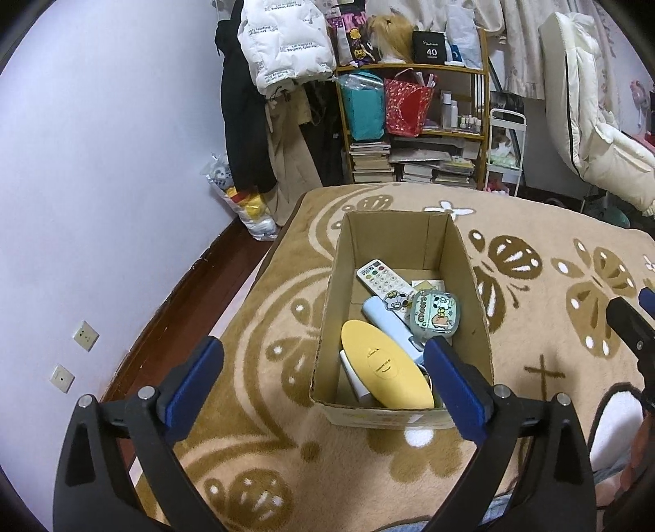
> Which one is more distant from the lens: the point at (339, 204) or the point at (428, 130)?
point at (428, 130)
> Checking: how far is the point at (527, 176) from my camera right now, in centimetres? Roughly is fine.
111
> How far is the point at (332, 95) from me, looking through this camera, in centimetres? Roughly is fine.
104
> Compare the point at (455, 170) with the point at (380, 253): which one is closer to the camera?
point at (380, 253)
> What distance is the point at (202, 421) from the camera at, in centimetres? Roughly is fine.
26
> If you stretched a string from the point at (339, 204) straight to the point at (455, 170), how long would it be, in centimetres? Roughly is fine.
84
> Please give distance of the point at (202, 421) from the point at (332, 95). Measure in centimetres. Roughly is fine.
132
